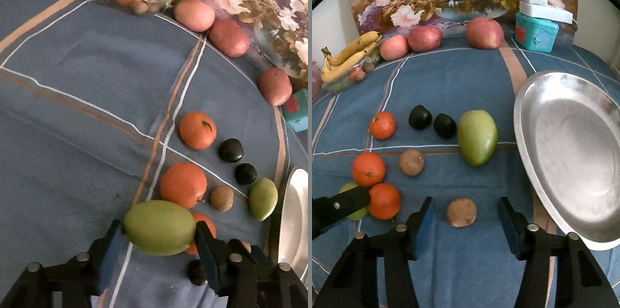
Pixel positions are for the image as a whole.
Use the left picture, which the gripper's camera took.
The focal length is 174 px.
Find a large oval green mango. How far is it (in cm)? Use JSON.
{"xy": [159, 227], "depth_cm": 10.4}
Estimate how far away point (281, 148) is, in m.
0.260
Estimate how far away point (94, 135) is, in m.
0.127
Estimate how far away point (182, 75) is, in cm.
17.5
